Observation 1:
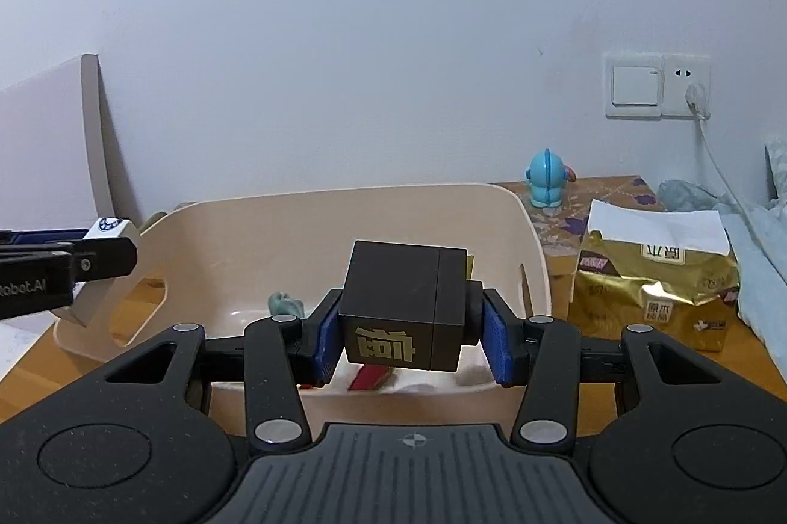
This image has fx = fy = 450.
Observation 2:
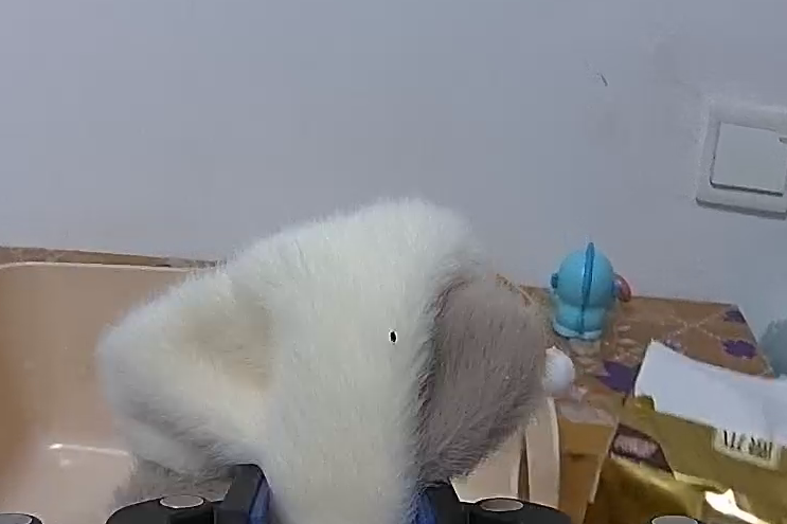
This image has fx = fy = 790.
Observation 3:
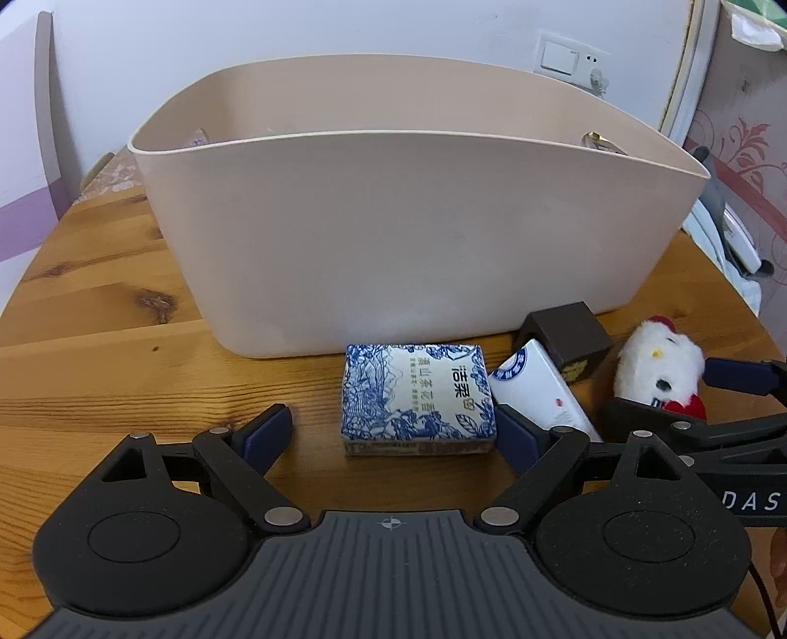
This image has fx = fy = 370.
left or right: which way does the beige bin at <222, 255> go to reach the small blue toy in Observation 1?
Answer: right
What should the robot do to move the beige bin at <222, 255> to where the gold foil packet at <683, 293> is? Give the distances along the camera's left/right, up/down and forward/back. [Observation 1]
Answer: right 0.370 m, down 0.015 m and back 0.109 m
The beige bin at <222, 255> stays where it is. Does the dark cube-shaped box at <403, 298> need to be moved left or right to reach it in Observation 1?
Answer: left
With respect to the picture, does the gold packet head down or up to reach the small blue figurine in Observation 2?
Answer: up
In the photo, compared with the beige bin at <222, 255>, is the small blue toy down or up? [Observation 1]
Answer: up
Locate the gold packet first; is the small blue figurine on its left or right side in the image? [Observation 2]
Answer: left
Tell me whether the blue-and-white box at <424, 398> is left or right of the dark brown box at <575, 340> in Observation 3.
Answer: left
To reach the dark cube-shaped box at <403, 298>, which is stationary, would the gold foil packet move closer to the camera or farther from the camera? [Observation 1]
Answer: closer
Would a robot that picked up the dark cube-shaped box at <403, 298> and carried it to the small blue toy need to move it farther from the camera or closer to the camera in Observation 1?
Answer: farther
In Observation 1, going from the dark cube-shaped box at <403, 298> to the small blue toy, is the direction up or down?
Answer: up
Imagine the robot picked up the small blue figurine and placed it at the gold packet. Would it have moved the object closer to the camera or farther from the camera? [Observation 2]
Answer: closer
